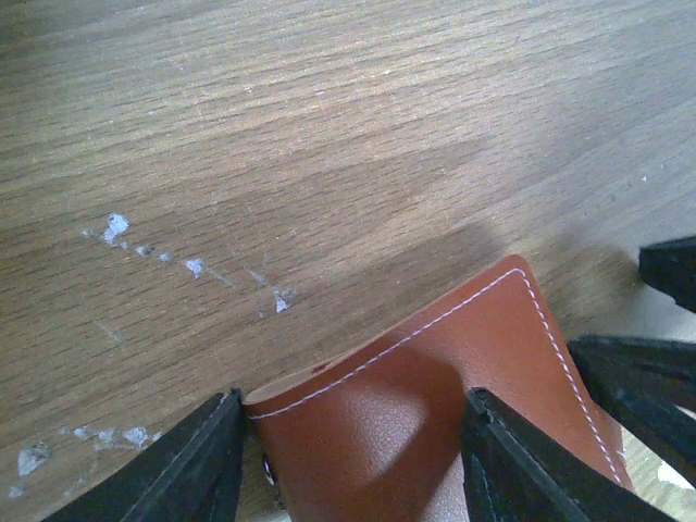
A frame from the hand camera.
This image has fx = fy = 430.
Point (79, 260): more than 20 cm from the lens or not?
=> no
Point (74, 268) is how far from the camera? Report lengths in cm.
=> 9.0 cm
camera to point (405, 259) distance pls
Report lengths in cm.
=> 11.2 cm
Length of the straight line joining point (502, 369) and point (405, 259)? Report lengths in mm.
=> 36 mm
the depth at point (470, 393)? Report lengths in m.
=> 0.092 m
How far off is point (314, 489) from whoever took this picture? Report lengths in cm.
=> 8.6 cm
